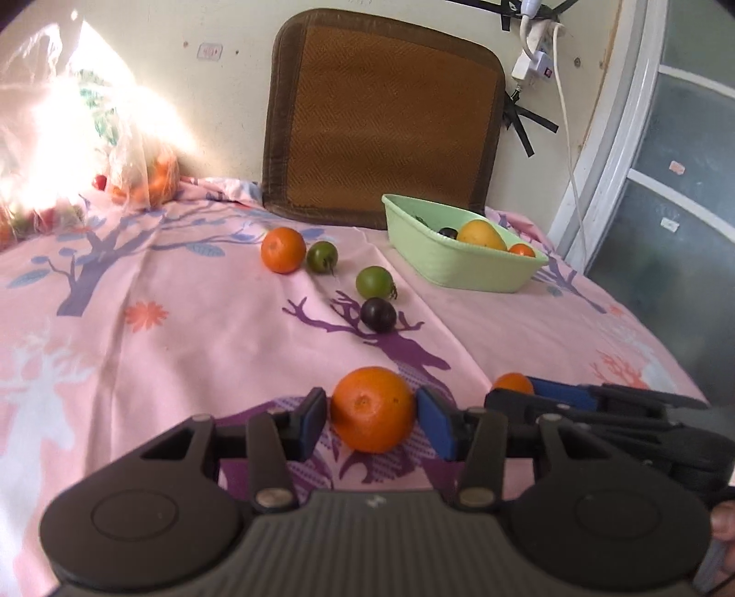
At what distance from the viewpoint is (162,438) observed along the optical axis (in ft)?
0.254

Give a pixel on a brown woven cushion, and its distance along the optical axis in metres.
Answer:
(386,120), 0.453 metres

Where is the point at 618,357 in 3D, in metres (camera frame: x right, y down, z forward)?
(0.280, 0.049, 0.321)

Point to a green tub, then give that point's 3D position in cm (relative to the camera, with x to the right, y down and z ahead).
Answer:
(453,264), at (7.4, -4.9, 31.9)

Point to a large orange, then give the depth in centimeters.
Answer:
(372, 408), 13.7 centimeters

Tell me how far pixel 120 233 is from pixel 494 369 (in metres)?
0.369

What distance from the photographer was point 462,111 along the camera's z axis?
1.556ft

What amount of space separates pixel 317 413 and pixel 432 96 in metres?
0.507

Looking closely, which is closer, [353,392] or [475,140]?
[353,392]

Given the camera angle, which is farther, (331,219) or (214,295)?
(331,219)

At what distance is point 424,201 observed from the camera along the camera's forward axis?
1.463 ft

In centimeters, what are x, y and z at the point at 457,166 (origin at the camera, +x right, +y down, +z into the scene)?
(13.9, -25.4, 53.0)

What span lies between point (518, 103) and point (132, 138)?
620 millimetres

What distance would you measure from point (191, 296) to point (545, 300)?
385 millimetres

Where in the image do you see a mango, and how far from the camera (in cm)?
[480, 233], 36.2 cm

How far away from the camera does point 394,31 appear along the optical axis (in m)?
0.370

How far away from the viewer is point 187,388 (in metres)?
0.154

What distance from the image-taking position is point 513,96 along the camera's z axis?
48.6 cm

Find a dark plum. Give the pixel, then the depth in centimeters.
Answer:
(377,315), 23.4 centimeters

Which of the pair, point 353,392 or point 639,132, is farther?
point 639,132

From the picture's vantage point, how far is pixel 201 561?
0.039 metres

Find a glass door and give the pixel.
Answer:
(679, 183)

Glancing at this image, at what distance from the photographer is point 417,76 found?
1.379 feet
